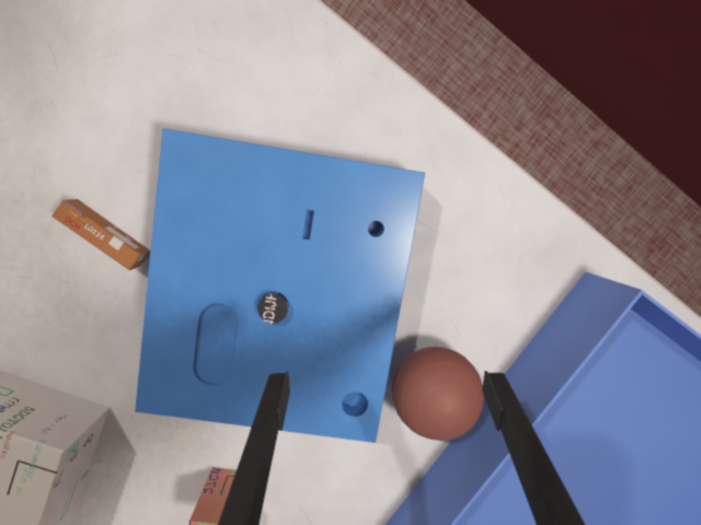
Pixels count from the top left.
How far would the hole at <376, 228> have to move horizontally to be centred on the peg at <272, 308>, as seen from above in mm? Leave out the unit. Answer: 73
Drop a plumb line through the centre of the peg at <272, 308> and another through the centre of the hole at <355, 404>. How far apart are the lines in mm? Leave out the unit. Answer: 76
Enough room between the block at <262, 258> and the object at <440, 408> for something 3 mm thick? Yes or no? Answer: yes
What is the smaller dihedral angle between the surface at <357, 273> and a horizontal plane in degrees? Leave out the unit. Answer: 0
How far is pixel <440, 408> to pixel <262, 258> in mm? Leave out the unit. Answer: 132
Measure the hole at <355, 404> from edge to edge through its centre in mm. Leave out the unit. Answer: 16
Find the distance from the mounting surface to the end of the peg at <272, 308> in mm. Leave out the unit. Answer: 6
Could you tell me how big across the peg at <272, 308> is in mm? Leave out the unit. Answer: 17
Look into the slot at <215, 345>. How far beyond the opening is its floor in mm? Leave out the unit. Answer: 3
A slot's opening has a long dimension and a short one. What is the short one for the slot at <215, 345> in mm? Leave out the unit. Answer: 22
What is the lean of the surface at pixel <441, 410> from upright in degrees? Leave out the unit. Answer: 82
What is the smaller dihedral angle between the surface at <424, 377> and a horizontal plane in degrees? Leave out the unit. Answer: 50
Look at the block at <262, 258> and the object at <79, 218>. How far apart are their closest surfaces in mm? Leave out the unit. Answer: 14
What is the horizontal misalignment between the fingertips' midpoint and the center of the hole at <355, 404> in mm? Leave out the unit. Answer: 52
